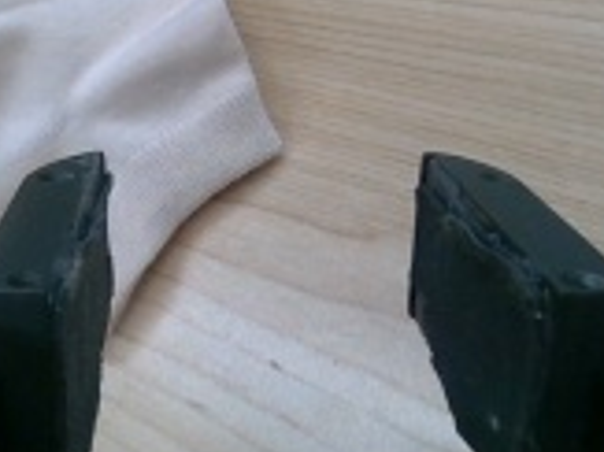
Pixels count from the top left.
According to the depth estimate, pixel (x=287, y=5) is 0.214 m from the camera.
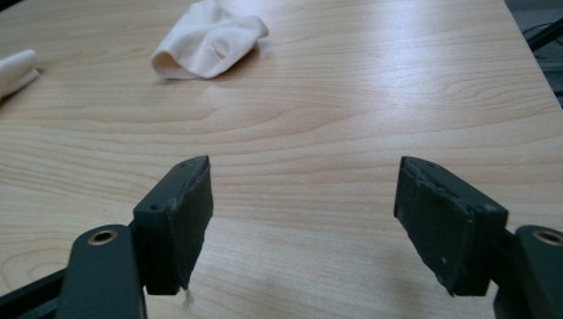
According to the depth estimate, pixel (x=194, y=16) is 0.263 m from the camera.
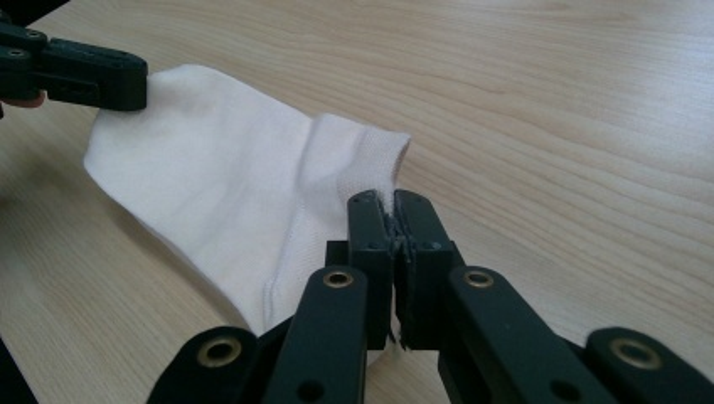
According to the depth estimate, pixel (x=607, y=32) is 0.220 m from the camera.
